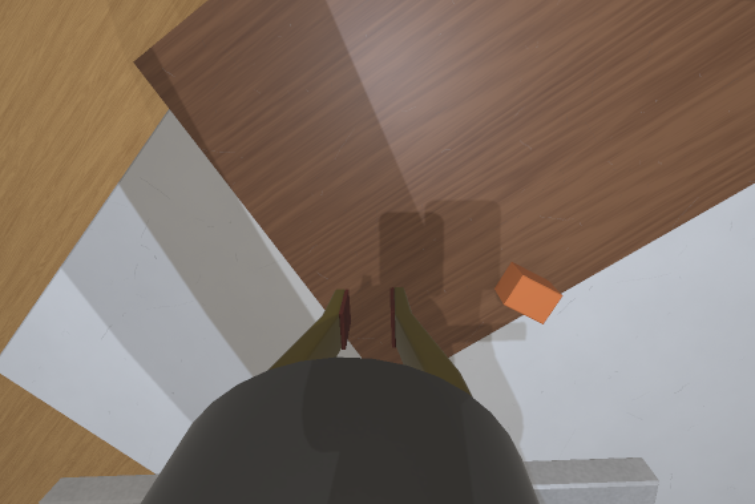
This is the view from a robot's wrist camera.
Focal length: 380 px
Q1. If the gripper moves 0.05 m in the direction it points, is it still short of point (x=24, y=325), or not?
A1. yes

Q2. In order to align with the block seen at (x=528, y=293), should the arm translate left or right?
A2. right

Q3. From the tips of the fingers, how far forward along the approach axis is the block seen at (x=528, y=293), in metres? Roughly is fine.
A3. 0.10 m

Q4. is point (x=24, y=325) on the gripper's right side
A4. no

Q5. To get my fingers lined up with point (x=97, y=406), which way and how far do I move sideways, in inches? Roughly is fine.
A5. left by 9 in

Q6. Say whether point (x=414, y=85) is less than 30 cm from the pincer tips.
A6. yes

